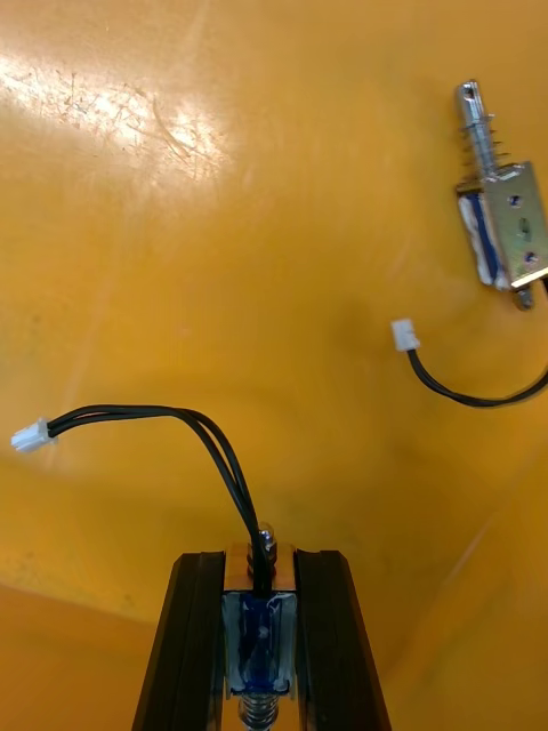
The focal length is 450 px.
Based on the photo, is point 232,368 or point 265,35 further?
point 232,368

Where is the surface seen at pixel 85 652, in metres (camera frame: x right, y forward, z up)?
(-0.061, 0.153, -0.103)

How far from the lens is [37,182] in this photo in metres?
0.118

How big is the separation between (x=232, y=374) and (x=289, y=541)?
0.067m

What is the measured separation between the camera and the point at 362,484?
0.154 m

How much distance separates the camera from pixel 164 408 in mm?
139

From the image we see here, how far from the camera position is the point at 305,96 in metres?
0.116

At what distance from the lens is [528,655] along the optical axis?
0.132 m

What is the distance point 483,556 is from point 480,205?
0.122 meters

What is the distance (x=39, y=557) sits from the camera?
6.15 inches

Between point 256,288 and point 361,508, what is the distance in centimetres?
8.6

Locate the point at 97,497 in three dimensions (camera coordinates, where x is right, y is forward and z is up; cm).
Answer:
(-5.6, 15.0, -4.8)

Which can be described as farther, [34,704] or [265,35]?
[34,704]

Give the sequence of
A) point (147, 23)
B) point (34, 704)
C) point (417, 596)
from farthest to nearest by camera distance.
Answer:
point (417, 596) > point (34, 704) > point (147, 23)

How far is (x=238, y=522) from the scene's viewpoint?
156 millimetres

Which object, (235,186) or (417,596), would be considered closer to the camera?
(235,186)

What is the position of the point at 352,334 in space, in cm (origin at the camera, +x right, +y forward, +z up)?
(2.7, 13.6, 0.6)

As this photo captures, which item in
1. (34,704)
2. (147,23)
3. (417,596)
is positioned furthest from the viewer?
(417,596)

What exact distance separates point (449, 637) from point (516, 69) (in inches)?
7.19

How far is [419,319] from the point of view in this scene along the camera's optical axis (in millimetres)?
136

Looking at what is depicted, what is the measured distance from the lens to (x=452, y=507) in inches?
6.24

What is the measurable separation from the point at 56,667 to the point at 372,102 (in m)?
0.197
